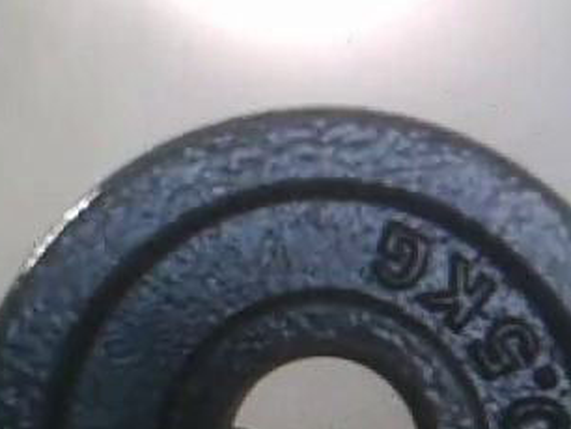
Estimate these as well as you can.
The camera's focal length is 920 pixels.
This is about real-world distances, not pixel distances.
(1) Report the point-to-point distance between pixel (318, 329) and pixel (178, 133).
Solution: 14.5 in
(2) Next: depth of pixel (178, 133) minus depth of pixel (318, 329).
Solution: 14.2 in
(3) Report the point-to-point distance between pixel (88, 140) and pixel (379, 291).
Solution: 20.4 in
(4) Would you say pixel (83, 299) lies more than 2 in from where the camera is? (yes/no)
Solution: Yes
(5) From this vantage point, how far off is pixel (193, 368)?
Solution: 3.9 in
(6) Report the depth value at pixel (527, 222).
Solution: 3.8 in
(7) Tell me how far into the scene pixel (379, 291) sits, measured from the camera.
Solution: 3.9 in
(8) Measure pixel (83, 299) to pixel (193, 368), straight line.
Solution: 0.5 in
